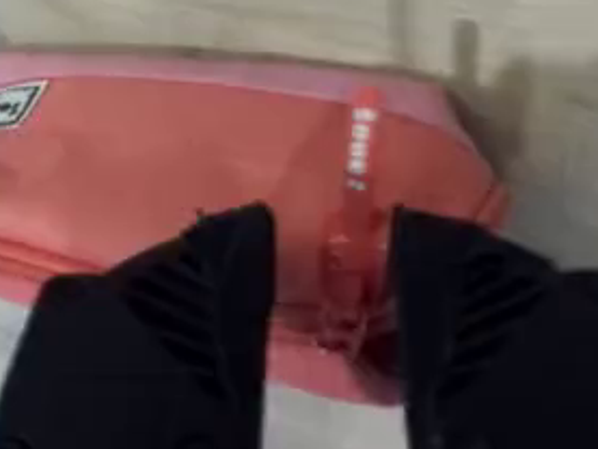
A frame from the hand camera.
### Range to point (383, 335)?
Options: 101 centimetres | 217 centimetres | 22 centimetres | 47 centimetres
22 centimetres

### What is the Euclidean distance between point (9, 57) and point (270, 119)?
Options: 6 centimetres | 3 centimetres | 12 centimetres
12 centimetres

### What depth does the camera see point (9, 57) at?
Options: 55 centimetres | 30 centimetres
30 centimetres

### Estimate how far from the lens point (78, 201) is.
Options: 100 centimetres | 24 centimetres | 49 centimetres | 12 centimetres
24 centimetres

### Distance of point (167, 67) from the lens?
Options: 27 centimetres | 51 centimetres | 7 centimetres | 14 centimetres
27 centimetres

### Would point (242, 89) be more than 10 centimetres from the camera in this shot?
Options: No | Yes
Yes

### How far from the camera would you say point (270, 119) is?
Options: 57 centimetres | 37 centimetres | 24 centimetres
24 centimetres

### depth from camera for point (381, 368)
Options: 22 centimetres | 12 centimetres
22 centimetres

